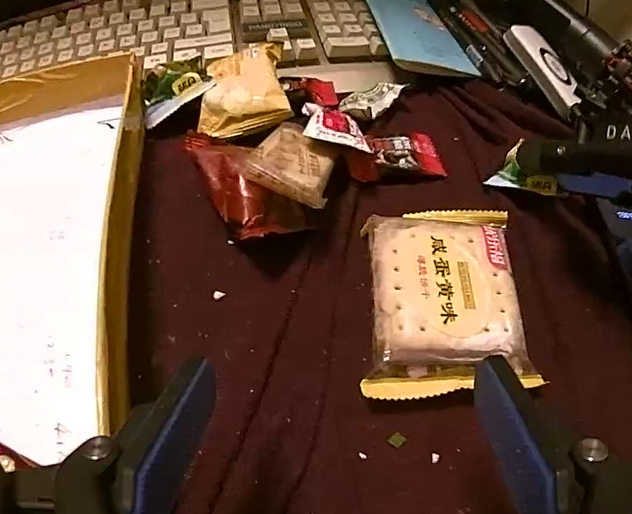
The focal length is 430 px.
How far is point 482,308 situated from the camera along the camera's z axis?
0.183 metres

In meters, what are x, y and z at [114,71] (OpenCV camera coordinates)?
(-0.143, -0.128, 0.261)

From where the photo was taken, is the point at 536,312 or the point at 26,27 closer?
the point at 536,312

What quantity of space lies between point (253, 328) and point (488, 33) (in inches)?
12.99

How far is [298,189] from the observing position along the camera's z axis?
0.187 meters

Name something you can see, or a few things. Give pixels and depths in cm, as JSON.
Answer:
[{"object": "green packet", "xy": [516, 173], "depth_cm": 24.6}, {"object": "keyboard", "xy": [178, 27], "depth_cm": 30.6}, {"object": "gold-rimmed box", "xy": [122, 211], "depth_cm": 19.1}, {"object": "cracker packet", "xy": [446, 302], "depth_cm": 18.3}]

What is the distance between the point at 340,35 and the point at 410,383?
0.281 m

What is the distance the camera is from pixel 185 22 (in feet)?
1.018

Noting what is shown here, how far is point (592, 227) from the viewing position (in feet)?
0.784

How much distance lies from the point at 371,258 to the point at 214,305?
0.077 m

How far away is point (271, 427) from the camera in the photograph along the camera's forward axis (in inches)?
6.53

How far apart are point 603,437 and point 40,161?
0.368 metres

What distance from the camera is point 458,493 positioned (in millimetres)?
149

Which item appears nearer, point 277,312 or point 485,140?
point 277,312

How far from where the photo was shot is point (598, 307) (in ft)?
0.670

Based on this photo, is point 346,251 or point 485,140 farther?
point 485,140

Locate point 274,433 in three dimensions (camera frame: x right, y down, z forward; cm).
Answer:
(-1.7, 7.1, 16.4)

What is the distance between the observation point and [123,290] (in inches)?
6.89
